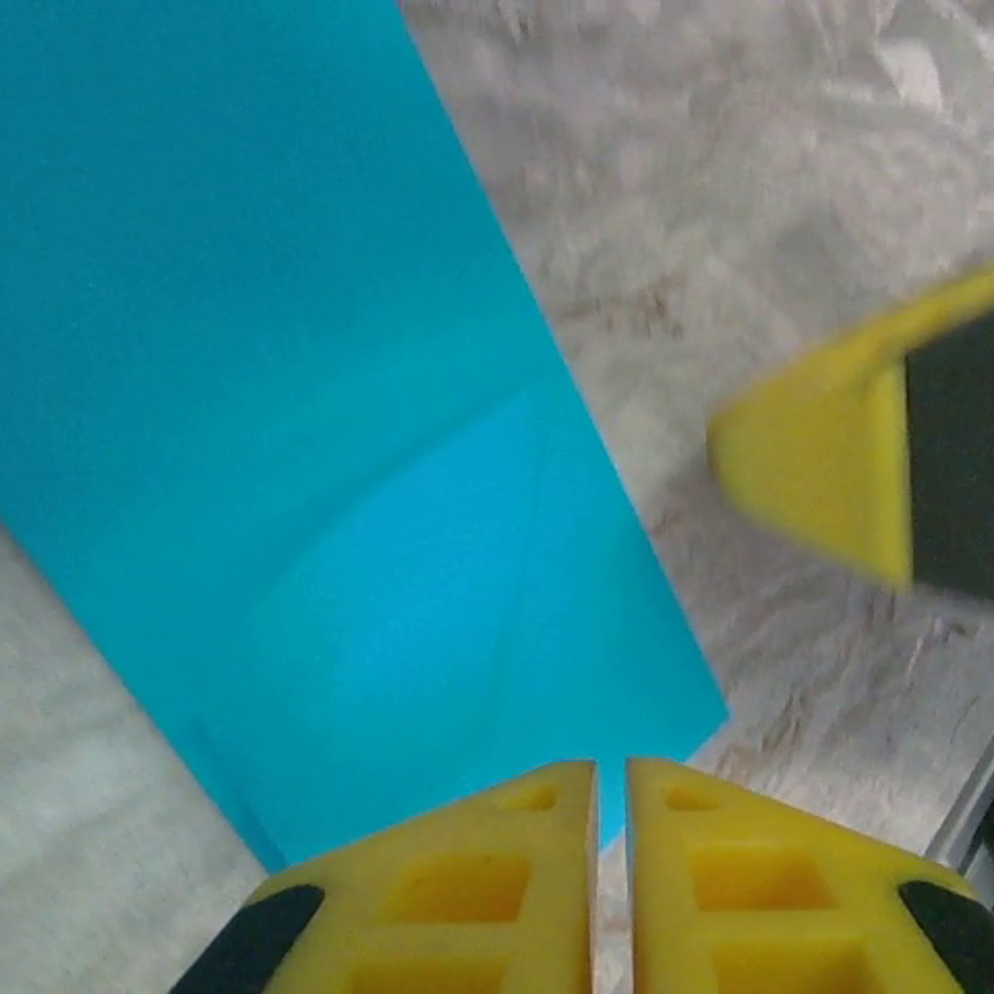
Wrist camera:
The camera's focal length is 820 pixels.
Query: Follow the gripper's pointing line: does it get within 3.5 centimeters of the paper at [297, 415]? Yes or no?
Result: No
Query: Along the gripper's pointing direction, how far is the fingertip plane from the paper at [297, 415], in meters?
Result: 0.061 meters
